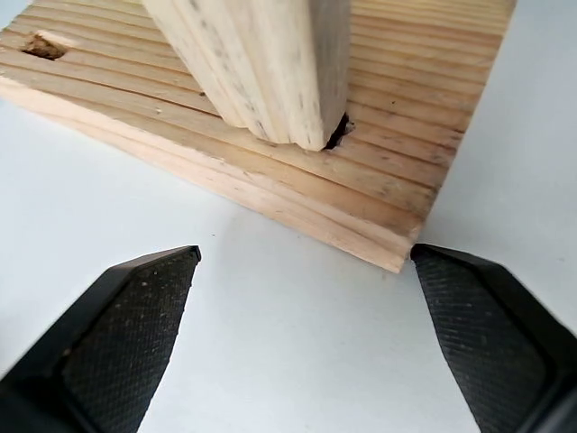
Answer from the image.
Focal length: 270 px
Give the 3D distance separating the point at <297, 128> and the point at <333, 181>. Measure in centimeters. Round it. Number only.

2

How far does the point at <483, 59> sit from the point at <215, 51> in centimeters? Round it. Number only.

10

depth from camera for the point at <297, 128>
Measure in centimeters. Round it. Number only.

9

